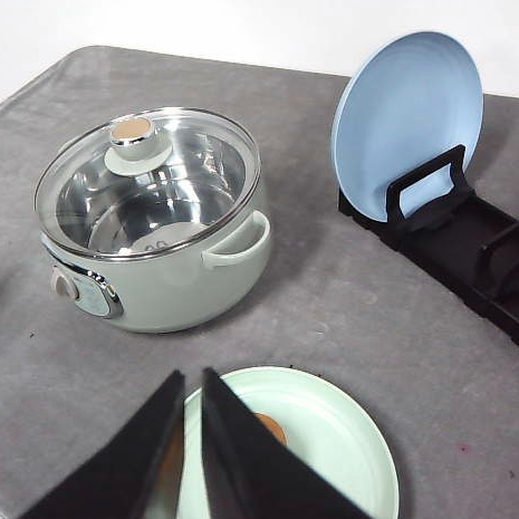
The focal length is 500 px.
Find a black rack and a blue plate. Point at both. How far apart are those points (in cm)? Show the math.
Black rack: at (443, 238), depth ~ 55.9 cm
Blue plate: at (411, 105), depth ~ 55.5 cm
Offset in the image plane ~ 15.0 cm
Depth offset = 55.9 - 55.5 = 0.4 cm
Distance = sqrt(offset in the image plane**2 + depth offset**2) = sqrt(15.0**2 + 0.4**2) = 15.0 cm
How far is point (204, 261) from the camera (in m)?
0.463
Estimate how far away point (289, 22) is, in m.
0.832
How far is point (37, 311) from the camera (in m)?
0.611
